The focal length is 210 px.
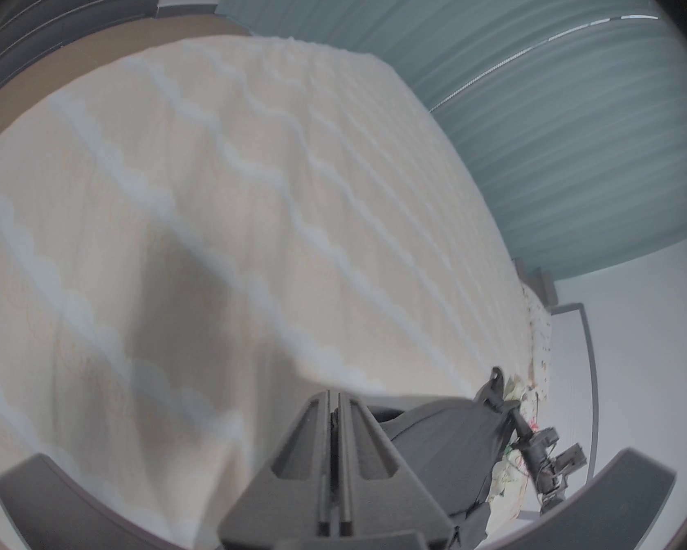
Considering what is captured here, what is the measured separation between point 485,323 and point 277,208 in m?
0.489

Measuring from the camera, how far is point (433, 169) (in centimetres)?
46.3

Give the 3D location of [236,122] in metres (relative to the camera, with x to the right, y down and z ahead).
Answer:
(-0.089, -0.131, 0.146)

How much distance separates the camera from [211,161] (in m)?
0.125

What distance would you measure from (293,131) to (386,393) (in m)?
0.268

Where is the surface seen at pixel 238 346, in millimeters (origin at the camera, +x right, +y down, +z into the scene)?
(-60, 41, 110)

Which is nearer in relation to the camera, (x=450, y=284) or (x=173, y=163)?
(x=173, y=163)

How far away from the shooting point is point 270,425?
10.6 cm

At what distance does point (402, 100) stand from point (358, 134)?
46.6cm

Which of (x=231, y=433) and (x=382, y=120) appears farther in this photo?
(x=382, y=120)

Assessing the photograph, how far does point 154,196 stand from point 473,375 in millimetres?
467

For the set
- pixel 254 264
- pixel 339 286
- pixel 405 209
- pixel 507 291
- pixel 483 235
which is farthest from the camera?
pixel 507 291

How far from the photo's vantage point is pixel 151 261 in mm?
89

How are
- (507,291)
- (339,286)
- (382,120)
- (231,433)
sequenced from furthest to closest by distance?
(507,291) → (382,120) → (339,286) → (231,433)

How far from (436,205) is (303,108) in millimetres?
289

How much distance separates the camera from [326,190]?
0.196 m

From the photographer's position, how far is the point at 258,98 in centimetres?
17.0

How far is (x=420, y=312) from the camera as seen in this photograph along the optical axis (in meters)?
0.242

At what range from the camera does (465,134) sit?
1033 mm

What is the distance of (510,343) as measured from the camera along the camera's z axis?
60.6 centimetres

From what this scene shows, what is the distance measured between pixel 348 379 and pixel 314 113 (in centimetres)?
29.0

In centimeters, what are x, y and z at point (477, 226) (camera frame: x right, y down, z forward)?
(42.8, -15.8, 61.2)
